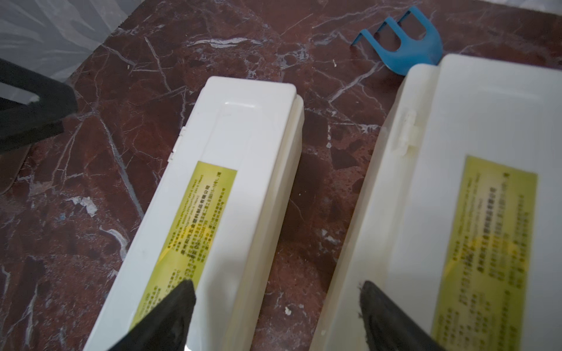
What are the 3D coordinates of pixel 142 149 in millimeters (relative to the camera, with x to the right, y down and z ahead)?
(-174, -34, 261)

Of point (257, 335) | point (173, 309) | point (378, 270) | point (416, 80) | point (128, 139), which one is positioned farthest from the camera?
point (128, 139)

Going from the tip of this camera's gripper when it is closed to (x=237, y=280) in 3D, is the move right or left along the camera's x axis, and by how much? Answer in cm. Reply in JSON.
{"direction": "left", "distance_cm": 2.1}

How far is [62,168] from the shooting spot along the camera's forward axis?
0.893 ft

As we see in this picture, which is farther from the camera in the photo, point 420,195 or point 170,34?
point 170,34

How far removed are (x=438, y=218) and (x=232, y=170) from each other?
4.64 inches

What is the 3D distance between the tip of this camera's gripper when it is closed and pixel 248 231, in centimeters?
3.3

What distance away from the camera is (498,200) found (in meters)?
0.099

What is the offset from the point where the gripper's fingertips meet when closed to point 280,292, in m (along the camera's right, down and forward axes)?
(0.004, 0.048, 0.086)

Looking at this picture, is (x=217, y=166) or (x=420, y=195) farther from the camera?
(x=217, y=166)

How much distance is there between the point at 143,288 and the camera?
0.372 ft

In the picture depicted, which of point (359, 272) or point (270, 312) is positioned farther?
point (270, 312)

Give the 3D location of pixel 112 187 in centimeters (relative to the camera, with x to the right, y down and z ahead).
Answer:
(-20.5, 1.2, 24.9)

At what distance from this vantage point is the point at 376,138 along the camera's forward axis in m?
0.216

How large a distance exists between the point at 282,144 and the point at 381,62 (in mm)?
208

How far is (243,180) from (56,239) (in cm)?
27.6

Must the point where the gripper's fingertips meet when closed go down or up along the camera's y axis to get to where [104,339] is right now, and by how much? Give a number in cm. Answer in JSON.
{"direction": "down", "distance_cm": 3.3}

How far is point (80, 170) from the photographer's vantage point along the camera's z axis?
0.871 feet

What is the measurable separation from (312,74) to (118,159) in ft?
0.907

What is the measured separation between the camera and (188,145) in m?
0.141

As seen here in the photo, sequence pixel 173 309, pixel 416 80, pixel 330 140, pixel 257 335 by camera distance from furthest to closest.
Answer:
pixel 330 140 > pixel 257 335 > pixel 416 80 > pixel 173 309

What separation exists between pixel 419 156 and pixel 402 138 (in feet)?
0.046

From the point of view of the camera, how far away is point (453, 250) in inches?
3.82

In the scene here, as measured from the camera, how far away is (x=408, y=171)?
117 mm

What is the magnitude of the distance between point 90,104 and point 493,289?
0.469 m

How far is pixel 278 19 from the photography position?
30.1cm

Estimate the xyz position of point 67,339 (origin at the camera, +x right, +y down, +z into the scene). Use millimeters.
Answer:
(-208, 152, 197)
